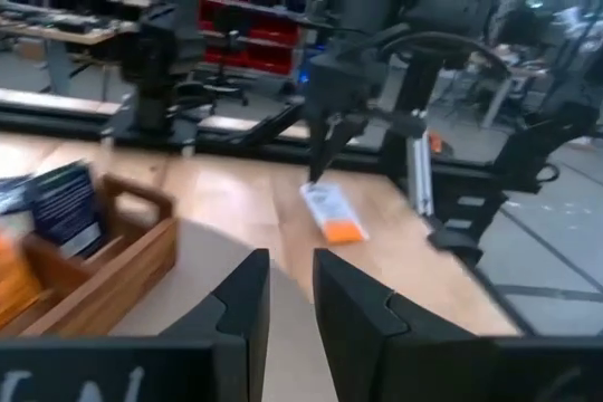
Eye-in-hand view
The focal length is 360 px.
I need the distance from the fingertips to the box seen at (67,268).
18cm

